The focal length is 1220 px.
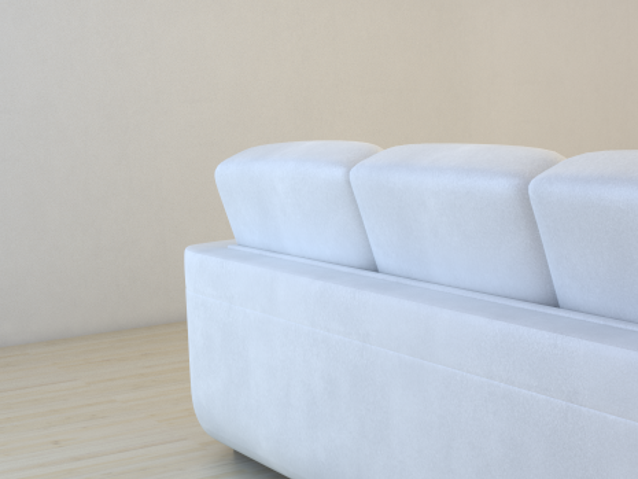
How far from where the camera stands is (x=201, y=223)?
5256mm

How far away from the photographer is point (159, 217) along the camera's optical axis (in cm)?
515

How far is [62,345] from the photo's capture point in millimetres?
4834

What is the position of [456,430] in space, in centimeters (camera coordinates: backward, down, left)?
(-229, 36, -25)

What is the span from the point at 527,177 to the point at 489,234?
0.15m

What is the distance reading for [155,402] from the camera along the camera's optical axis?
153 inches

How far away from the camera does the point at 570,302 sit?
86.7 inches

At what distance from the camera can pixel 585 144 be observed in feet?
20.9

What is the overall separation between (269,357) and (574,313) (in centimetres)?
93

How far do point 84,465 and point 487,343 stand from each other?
147cm

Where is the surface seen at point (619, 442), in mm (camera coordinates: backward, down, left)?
(-1939, 318, -467)

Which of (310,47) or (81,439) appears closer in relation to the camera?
(81,439)

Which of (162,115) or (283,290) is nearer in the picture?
(283,290)

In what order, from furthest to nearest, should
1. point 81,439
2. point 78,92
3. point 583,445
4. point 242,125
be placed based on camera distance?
point 242,125
point 78,92
point 81,439
point 583,445

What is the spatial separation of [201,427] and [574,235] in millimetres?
1767

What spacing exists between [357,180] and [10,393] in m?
1.94

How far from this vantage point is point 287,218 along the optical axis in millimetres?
2964

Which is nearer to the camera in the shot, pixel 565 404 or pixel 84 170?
pixel 565 404

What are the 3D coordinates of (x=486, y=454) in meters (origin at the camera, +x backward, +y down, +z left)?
(-2.22, 0.39, -0.30)

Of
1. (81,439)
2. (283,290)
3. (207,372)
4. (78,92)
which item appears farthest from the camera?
(78,92)

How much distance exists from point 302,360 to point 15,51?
2.53 m

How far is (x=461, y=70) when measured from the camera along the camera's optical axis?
233 inches

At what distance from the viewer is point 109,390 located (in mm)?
4071
